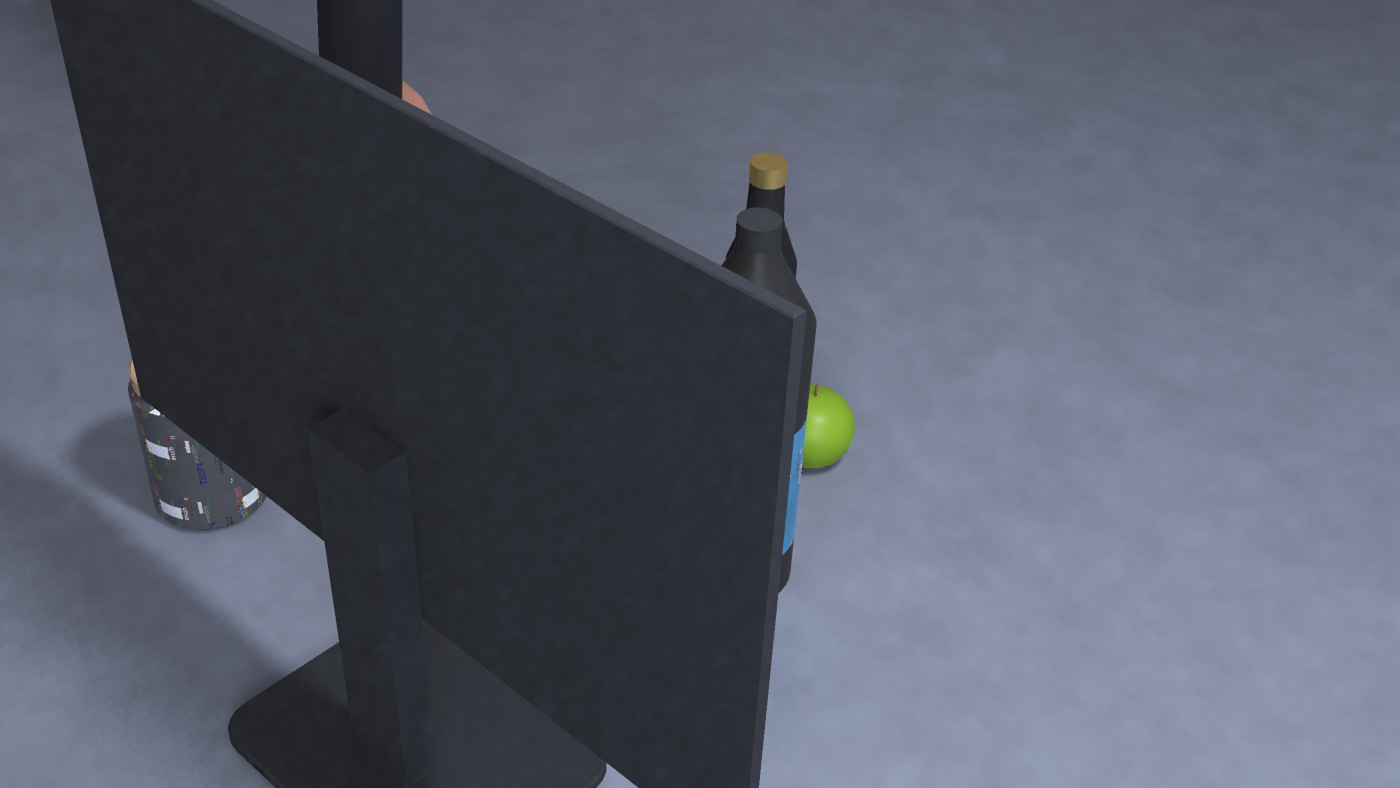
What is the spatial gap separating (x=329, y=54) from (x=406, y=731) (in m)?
0.58

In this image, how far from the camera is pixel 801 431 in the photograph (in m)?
1.08

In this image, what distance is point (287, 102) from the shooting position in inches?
30.47

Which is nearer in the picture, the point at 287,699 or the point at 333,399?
the point at 333,399

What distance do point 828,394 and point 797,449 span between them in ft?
0.60

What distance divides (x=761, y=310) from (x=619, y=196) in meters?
1.05

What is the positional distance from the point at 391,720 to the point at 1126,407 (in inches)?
28.69

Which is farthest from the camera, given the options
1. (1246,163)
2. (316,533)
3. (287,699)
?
(1246,163)

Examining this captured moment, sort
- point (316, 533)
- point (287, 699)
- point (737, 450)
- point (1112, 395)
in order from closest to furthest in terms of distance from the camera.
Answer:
point (737, 450)
point (316, 533)
point (287, 699)
point (1112, 395)

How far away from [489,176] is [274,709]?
20.35 inches

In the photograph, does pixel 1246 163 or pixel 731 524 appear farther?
pixel 1246 163

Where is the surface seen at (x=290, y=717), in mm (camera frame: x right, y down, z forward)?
(-277, 219, 1041)

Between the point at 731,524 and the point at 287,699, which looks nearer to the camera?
the point at 731,524

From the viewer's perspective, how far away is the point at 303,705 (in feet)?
3.44

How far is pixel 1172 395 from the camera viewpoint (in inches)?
54.63

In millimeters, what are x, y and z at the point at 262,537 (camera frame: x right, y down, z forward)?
(-339, 111, 1194)

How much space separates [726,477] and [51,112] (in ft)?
4.40

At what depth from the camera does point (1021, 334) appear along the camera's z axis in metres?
1.46

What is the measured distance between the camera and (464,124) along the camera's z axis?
1.74 metres

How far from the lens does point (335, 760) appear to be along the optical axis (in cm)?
101.4

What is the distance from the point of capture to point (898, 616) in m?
1.15

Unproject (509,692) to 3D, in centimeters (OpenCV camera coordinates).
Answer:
(-13.2, 20.7, 106.7)

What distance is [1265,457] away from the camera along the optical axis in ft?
4.34
